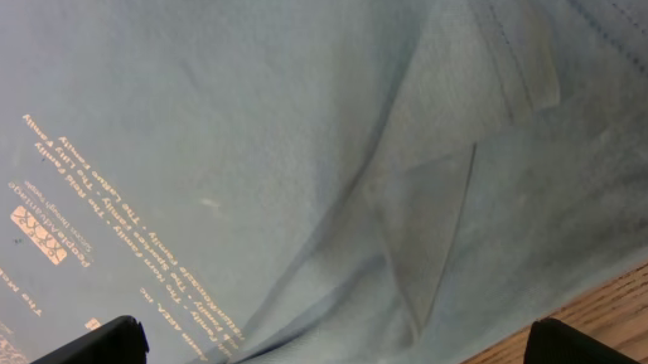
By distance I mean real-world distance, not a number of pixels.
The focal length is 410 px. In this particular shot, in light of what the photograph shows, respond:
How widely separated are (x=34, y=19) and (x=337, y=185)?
0.16 metres

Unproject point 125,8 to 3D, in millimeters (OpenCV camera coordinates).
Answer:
(-85, -74, 177)

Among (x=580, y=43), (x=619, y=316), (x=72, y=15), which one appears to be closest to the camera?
(x=580, y=43)

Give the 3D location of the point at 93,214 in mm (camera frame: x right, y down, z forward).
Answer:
(-127, 18, 227)

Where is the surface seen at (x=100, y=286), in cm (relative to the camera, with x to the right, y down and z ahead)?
(-13.4, 6.3, 24.6)

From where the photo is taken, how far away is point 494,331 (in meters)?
0.17

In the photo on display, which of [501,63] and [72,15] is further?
[72,15]

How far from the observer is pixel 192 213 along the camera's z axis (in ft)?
0.67

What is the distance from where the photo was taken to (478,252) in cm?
15.7

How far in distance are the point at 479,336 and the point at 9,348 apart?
33.7 cm

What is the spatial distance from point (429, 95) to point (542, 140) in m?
0.04

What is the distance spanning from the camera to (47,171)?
22.8 centimetres

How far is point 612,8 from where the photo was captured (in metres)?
0.12

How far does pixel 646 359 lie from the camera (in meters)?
0.15

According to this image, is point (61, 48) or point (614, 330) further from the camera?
point (61, 48)

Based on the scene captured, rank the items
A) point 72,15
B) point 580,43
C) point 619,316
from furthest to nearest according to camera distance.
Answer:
point 72,15 > point 619,316 > point 580,43

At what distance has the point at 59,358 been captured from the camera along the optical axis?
7.1cm

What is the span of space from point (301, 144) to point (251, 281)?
7.9 cm

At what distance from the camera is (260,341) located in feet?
0.71

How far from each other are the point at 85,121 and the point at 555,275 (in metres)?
0.22

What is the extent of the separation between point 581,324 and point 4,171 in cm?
30.6

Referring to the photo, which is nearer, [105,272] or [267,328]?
[267,328]

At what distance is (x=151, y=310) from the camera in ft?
0.78
